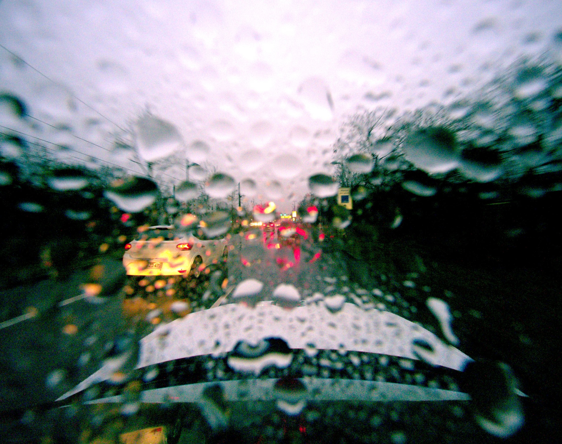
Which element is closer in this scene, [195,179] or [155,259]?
[155,259]

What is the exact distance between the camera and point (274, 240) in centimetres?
1612

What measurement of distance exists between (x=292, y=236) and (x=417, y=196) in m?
8.84

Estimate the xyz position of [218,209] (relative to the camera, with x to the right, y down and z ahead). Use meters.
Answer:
(-19.46, -3.36, 62.04)

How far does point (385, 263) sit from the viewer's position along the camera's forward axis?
6.63 meters

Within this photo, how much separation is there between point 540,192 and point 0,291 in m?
15.2

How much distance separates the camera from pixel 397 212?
19183 mm

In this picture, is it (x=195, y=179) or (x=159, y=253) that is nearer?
(x=159, y=253)

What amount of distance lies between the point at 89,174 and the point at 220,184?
43.4 feet

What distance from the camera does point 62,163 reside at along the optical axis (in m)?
8.39

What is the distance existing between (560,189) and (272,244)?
13.7 metres

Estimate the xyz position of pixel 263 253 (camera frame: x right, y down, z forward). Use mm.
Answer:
(-1038, 1567, 10272)

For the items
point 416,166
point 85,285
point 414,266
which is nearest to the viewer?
point 85,285

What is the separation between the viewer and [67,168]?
844cm

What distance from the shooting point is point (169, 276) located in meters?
4.47

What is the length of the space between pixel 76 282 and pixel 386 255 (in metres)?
8.80

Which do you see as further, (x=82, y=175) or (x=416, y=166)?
(x=416, y=166)

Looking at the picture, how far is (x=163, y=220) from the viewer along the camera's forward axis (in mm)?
4916

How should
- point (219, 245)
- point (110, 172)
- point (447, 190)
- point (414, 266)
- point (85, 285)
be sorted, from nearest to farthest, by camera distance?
point (85, 285) < point (414, 266) < point (219, 245) < point (447, 190) < point (110, 172)

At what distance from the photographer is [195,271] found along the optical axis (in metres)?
4.89

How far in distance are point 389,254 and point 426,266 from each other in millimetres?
2180

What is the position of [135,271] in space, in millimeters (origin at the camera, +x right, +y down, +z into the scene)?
(-3078, 1022, 4319)

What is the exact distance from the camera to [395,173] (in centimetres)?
1786
